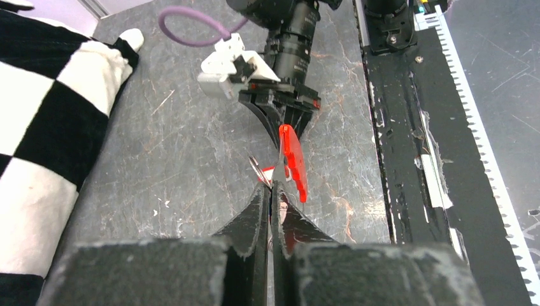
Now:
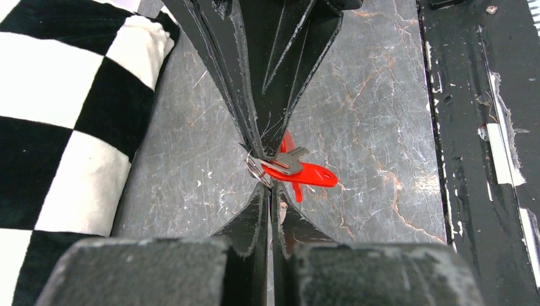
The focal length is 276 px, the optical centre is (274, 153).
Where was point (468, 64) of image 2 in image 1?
[404, 103]
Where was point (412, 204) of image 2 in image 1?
[362, 228]
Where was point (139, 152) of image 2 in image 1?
[88, 181]
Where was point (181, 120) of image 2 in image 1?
[138, 147]
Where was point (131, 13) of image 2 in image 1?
[87, 38]
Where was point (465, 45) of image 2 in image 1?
[401, 87]
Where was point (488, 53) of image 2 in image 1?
[418, 94]
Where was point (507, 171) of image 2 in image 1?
[439, 196]
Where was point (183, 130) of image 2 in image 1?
[139, 158]
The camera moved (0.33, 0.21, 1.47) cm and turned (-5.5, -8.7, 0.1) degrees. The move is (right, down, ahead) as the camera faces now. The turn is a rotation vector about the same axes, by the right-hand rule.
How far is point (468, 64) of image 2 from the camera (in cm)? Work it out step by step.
Match in image 1: (404, 103)
Lens distortion: small
Without the rotation = (404, 103) rotated by (5.5, 8.7, -0.1) degrees = (464, 69)
Parallax in y = 69 - 64 = 5 px, too small to triangulate
Depth ≈ 33.9 cm
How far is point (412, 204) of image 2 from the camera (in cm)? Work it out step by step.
Match in image 1: (362, 228)
Lens distortion: small
Without the rotation = (362, 228) rotated by (5.5, 8.7, -0.1) degrees = (408, 204)
Parallax in x = 408 - 412 = -4 px, too small to triangulate
Depth ≈ 31.3 cm
